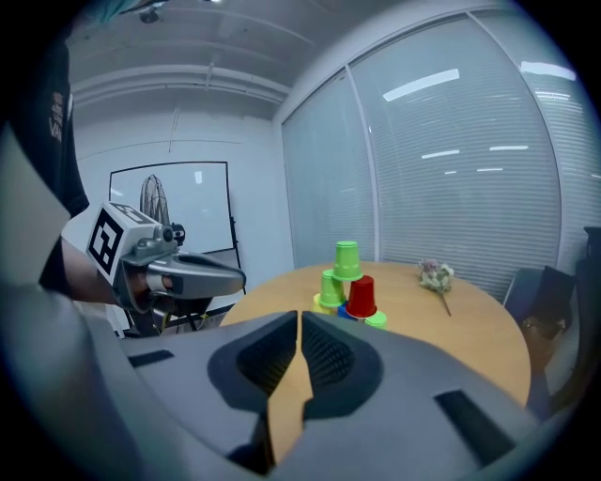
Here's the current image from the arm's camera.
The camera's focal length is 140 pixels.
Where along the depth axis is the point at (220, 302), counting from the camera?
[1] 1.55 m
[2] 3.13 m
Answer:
1
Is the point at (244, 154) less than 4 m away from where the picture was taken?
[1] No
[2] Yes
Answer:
2
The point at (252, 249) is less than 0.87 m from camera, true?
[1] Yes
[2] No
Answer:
2
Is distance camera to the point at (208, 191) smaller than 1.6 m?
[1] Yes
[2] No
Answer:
1
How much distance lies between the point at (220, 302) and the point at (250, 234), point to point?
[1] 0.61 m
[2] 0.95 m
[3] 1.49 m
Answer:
2
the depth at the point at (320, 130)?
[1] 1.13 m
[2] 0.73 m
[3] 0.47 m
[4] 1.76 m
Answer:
1
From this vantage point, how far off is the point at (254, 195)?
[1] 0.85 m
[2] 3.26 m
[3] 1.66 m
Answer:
3
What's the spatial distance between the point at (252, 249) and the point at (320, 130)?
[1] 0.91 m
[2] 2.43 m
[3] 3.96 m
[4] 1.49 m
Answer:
4
